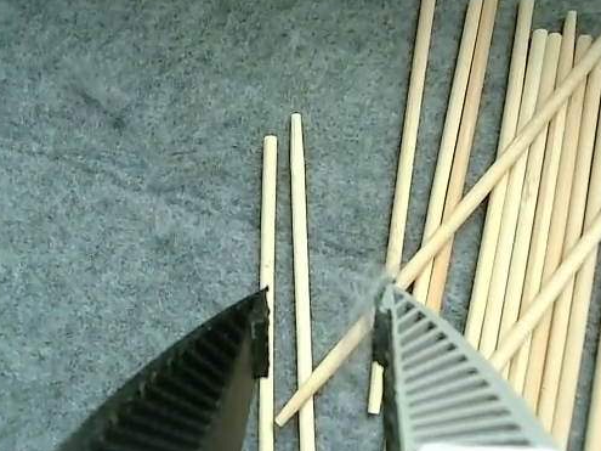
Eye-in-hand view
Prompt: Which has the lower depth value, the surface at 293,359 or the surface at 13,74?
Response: the surface at 293,359

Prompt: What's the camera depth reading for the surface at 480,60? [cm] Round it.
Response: 21 cm

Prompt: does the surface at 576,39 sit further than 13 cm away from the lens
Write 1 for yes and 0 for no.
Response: 1

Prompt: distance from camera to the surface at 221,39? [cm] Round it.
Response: 23 cm

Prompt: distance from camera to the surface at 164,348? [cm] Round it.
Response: 22 cm

